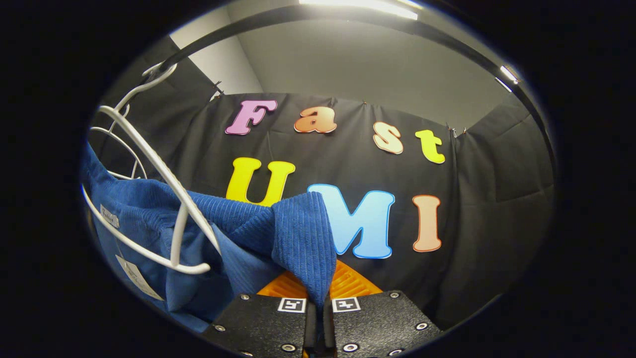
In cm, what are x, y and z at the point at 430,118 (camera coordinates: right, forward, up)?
(188.3, 200.1, 124.7)

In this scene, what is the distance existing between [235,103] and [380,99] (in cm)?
212.4

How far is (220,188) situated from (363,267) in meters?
0.681

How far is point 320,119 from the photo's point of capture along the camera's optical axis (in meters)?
0.781

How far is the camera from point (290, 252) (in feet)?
0.356

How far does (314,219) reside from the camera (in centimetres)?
13.3

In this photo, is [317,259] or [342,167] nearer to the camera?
[317,259]

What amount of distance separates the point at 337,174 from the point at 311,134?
27.5 centimetres

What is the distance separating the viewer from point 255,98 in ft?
2.805

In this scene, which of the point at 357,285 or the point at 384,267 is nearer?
the point at 357,285

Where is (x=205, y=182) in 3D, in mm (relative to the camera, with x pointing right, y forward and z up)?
(-540, 615, 0)

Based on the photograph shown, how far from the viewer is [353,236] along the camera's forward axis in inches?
20.56

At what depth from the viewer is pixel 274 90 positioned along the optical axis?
2.229m

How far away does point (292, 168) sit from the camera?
2.157ft

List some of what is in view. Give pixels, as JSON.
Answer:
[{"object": "white hanger", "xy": [180, 233]}]

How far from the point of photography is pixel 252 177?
24.89 inches

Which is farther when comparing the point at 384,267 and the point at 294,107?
the point at 294,107

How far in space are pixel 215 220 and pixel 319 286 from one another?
0.435ft
